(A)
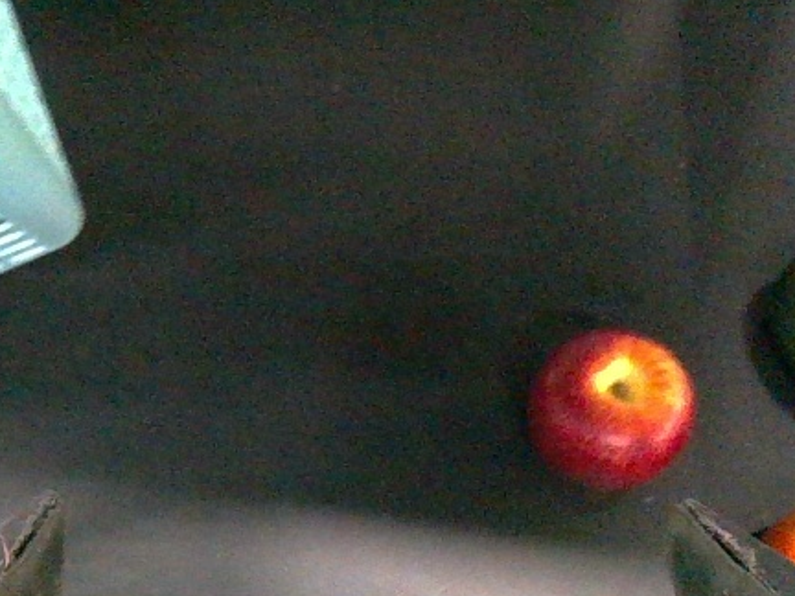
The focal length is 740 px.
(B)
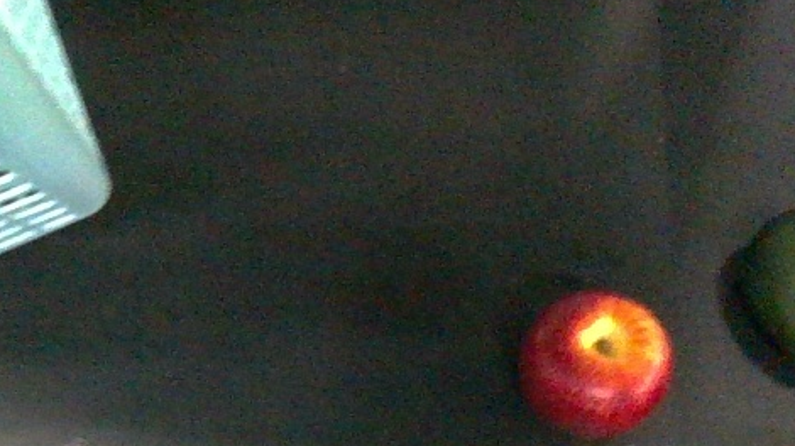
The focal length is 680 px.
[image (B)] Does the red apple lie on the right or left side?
right
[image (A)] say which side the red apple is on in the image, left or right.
right
